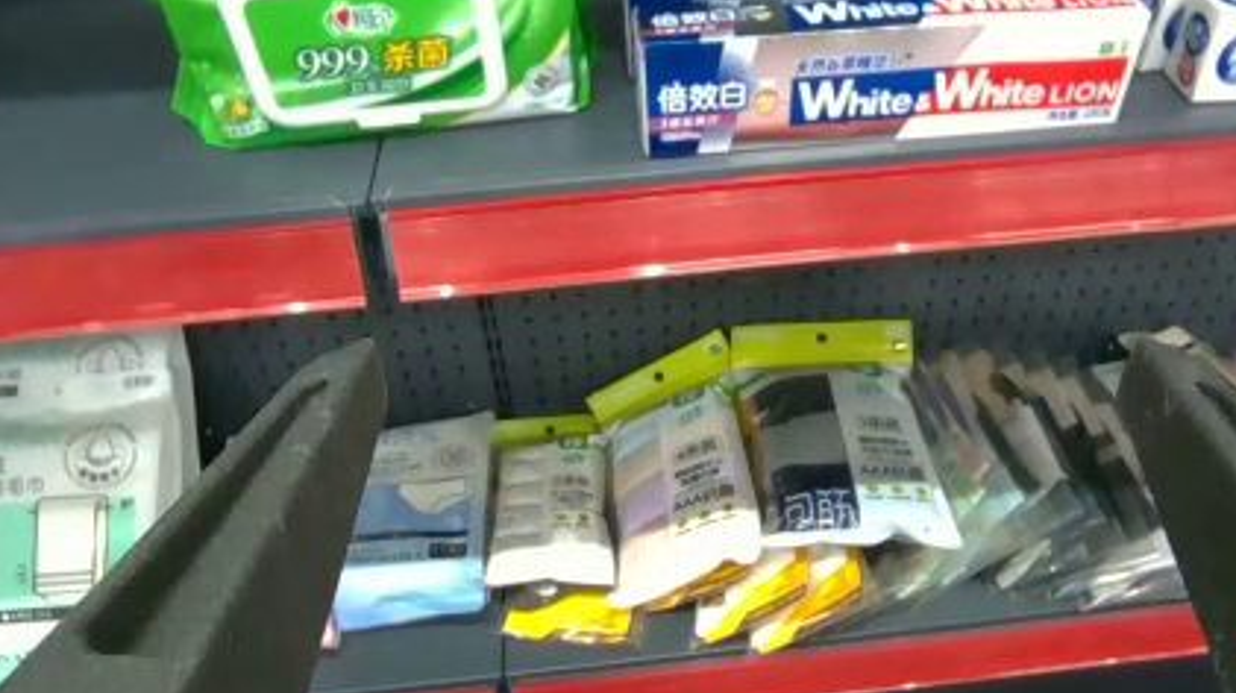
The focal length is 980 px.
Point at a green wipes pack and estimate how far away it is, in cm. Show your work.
Location: (371, 1)
Endpoints: (168, 19), (581, 6)
Span in the image = √((581 − 168)² + (19 − 6)²) = 413 px
True span ≈ 17.8 cm
Distance from the camera = focal length × true span / span in the image = 980 × 17.8 / 413 = 42.2 cm
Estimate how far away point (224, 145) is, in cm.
47.1
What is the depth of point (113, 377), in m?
0.75
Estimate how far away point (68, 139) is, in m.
0.48
